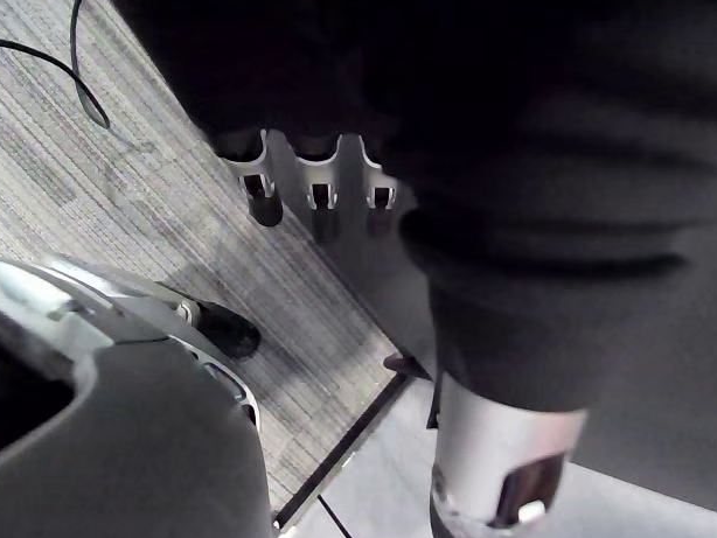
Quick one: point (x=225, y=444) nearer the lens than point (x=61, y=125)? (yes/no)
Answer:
Yes.
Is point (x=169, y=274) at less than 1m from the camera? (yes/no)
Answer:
Yes.
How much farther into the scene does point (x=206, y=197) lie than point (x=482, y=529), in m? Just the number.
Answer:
0.489
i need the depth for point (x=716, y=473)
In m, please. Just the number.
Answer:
0.219
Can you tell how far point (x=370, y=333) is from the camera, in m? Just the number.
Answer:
0.669
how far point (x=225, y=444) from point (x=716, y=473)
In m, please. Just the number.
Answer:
0.313
